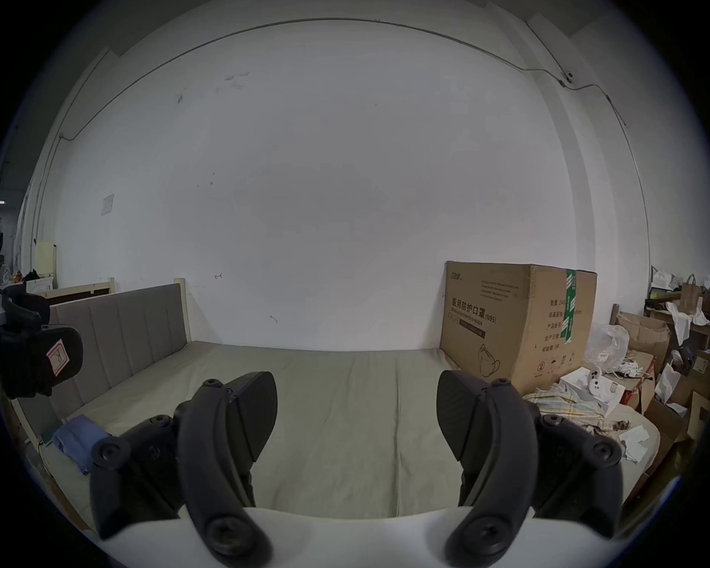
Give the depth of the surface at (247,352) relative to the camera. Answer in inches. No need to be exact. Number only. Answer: 39
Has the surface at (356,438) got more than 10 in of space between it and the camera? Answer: Yes
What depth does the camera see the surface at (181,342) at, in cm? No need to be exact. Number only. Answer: 93
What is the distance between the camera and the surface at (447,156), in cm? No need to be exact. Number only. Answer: 102
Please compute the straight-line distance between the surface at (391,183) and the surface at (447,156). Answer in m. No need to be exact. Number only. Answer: 0.40
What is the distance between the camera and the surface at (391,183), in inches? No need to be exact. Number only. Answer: 41
